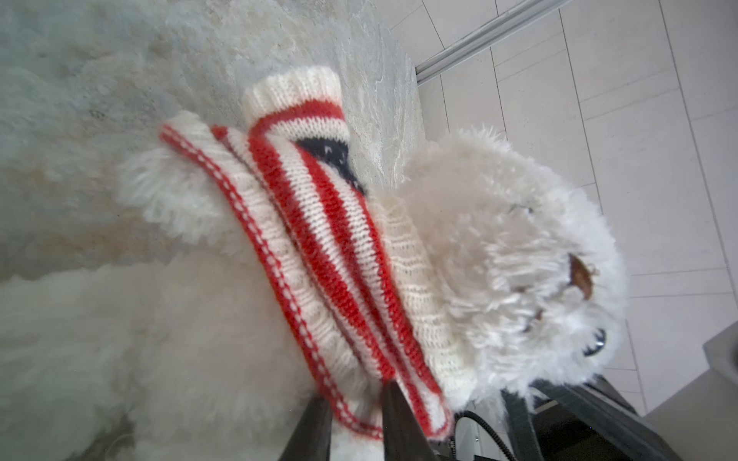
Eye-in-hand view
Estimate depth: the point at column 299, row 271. 8.3 cm
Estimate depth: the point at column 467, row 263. 8.3 cm
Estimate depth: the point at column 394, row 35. 58.3 cm
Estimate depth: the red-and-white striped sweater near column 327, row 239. 8.1 cm
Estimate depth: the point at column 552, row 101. 55.5 cm
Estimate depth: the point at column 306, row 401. 8.9 cm
